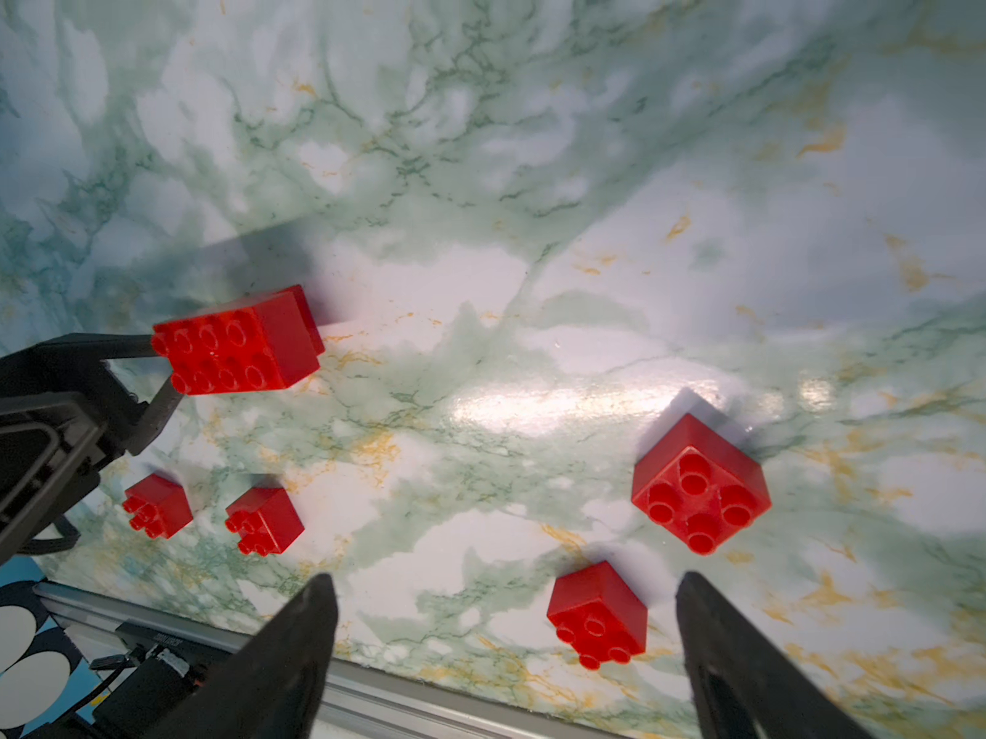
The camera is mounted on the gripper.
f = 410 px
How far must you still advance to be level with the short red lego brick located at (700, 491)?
The short red lego brick located at (700, 491) lies ahead of the gripper tips, along the gripper axis, by 3.9 cm.
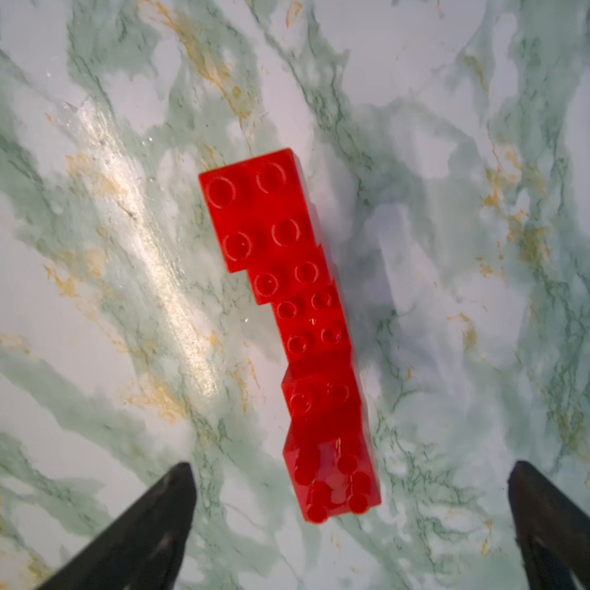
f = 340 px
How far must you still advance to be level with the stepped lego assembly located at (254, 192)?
The stepped lego assembly located at (254, 192) lies ahead of the gripper tips, along the gripper axis, by 5.0 cm.
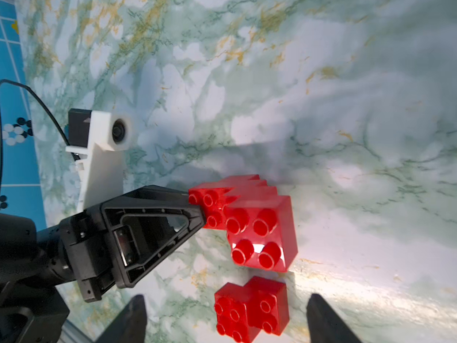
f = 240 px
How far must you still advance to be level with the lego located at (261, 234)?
The lego located at (261, 234) lies ahead of the gripper tips, along the gripper axis, by 3.8 cm.
